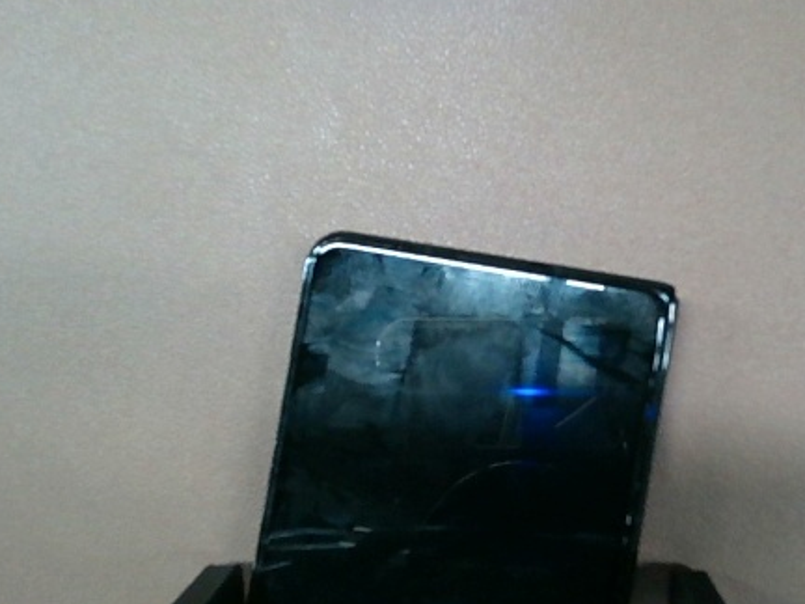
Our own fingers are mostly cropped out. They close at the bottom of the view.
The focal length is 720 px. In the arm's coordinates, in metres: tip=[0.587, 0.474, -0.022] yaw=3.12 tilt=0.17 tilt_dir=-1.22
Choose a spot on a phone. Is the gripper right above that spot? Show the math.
Phone: pixel (451, 535)
Spot straight below the gripper: (463, 588)
Offset right in the picture ≈ 0.002 m
Offset up in the picture ≈ 0.018 m
Picture right, in the arm's axes = (cos(yaw), sin(yaw)) = (cos(3.12), sin(3.12)) = (-1.000, 0.022)
Picture up, in the arm's axes = (-sin(yaw), cos(yaw)) = (-0.022, -1.000)
Move = offset right × picture right + offset up × picture up = 0.002 × (-1.000, 0.022) + 0.018 × (-0.022, -1.000) = (-0.002, -0.018) m
Goal = tip + move = (0.587, 0.474) + (-0.002, -0.018) = (0.585, 0.456) m
Length of the move = √((-0.002)² + (-0.018)²) = 0.018 m
Lined up (within 0.02 m)? 0.018 < 0.02, so yes
